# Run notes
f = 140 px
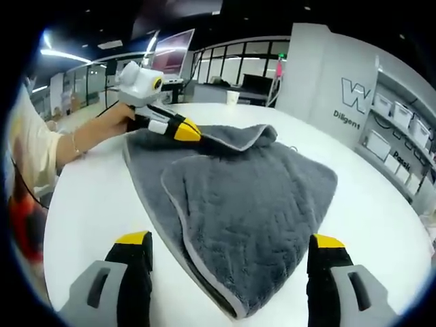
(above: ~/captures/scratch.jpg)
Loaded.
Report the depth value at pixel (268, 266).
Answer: About 112 millimetres.
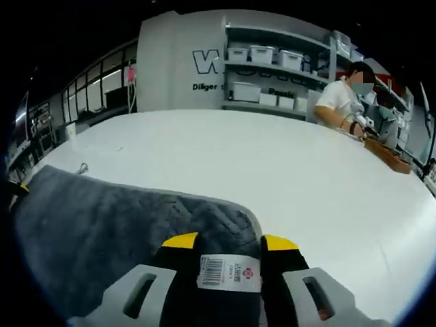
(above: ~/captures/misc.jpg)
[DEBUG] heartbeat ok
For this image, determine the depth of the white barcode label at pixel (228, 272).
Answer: That's 90 millimetres.
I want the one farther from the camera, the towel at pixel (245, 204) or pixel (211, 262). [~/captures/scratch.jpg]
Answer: I'd go with the towel at pixel (245, 204).
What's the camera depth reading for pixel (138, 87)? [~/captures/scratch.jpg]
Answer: Roughly 180 millimetres.
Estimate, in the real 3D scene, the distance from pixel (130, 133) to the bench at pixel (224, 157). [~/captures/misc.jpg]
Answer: Around 359 millimetres.
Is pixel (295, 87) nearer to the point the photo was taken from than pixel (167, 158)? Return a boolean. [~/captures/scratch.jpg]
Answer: false
